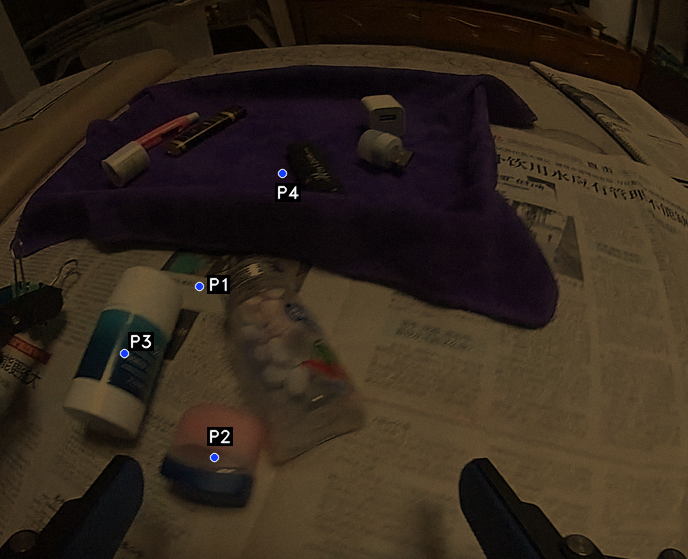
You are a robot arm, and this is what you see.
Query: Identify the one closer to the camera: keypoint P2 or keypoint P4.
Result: Keypoint P2.
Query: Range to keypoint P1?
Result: 20.1 cm.
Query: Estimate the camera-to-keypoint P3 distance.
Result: 14.1 cm.
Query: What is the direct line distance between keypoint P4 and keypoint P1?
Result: 10.2 cm.
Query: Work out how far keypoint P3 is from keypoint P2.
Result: 5.9 cm.
